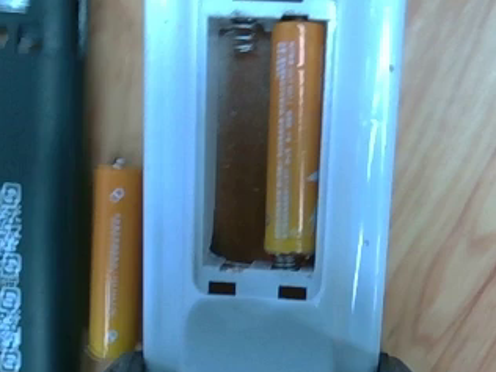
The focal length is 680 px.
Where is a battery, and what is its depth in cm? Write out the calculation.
Position in the image: (297, 35)
Edge pixels: (291, 266), (298, 21)
Span in the image = sqrt((298 - 291)**2 + (266 - 21)**2) = 245 px
Actual span ~ 4.4 cm
Distance = focal length * actual span / span in the image = 680 * 4.4 / 245 = 12.2 cm
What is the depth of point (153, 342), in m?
0.133
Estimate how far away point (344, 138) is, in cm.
12.4
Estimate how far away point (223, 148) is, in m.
0.131
